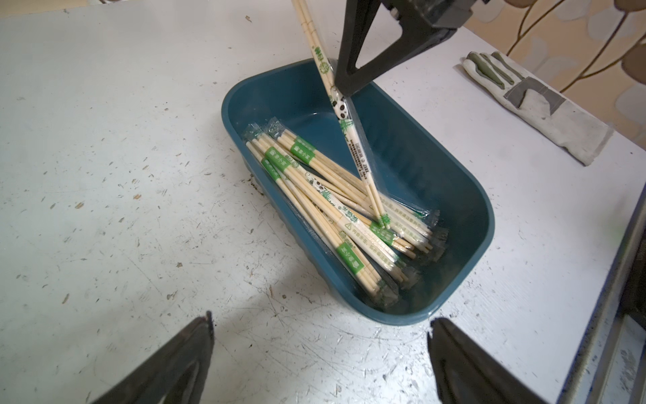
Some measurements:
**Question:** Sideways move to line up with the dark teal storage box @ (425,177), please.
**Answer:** 11.4 cm to the right.

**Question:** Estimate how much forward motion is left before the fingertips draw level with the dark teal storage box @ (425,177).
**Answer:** 17.2 cm more.

